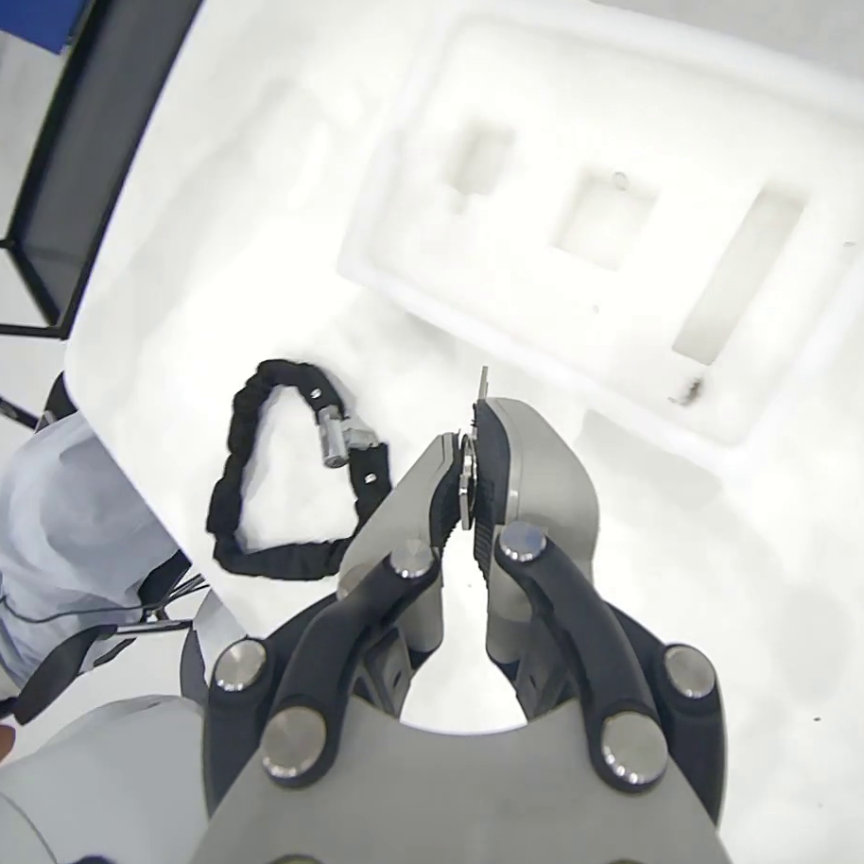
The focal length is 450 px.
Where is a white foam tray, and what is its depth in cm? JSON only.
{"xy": [590, 192], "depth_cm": 27.0}
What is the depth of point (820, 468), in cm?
25.7
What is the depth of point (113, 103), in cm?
80.8
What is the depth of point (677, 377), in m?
0.256
